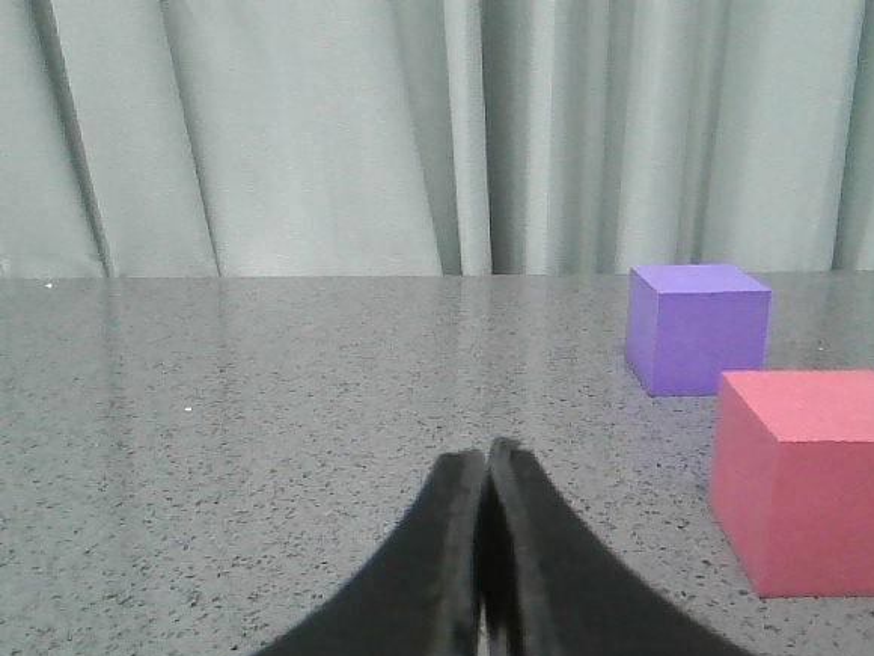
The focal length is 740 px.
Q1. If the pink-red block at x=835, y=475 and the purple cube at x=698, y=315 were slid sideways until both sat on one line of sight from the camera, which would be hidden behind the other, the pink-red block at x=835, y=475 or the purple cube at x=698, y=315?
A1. the purple cube

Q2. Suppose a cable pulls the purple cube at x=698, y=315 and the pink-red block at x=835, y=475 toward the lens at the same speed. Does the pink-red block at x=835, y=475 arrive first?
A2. yes

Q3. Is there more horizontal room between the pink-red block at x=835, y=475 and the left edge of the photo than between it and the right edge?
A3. yes

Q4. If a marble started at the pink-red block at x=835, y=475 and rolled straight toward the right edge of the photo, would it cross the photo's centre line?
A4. no

